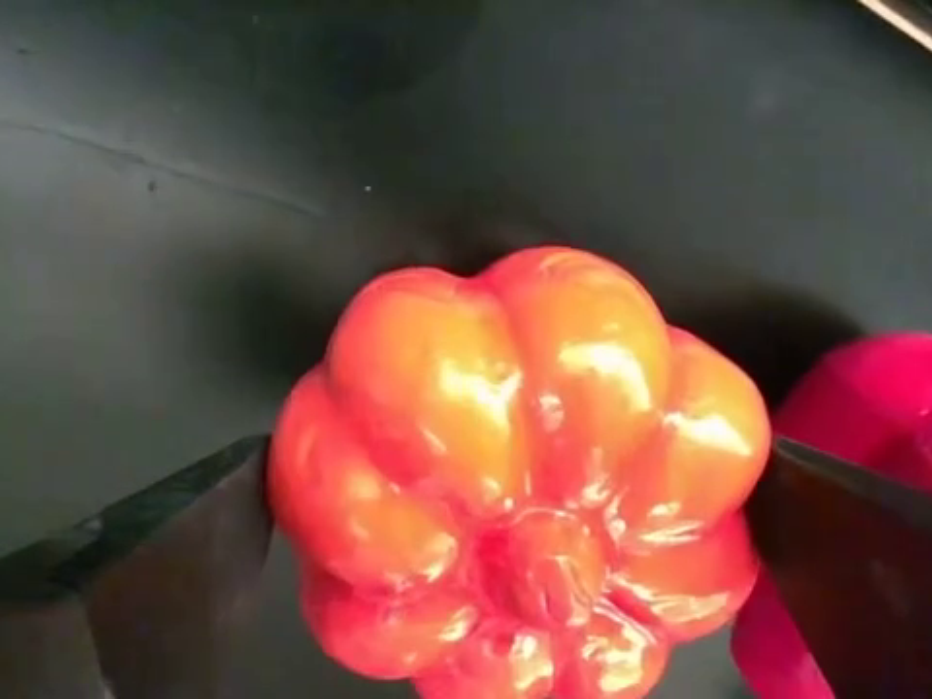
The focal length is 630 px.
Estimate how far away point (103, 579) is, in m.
0.061
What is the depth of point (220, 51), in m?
0.108
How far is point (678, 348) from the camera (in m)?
0.088
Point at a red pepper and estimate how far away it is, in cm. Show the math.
Position in the image: (521, 435)
Endpoints: (268, 473), (758, 473)
Size in the image = 758 - 268 = 490 px
Actual size: about 6.9 cm
Distance = focal length * actual size / size in the image = 630 * 6.9 / 490 = 8.9 cm
